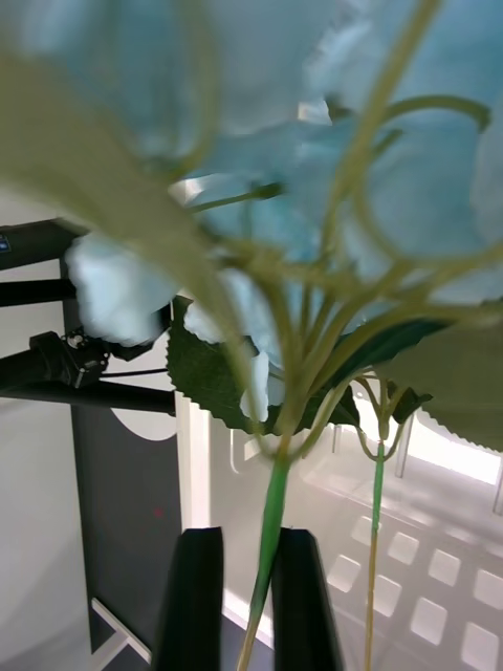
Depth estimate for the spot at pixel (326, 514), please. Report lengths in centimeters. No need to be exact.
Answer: 29
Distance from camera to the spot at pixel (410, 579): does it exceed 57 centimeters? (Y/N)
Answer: N.
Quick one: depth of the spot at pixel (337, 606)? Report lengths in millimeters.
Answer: 231
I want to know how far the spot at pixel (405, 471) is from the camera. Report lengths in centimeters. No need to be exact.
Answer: 28
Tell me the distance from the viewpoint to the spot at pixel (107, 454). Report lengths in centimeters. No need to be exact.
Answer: 198
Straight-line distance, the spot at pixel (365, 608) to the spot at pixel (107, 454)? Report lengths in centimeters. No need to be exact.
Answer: 195
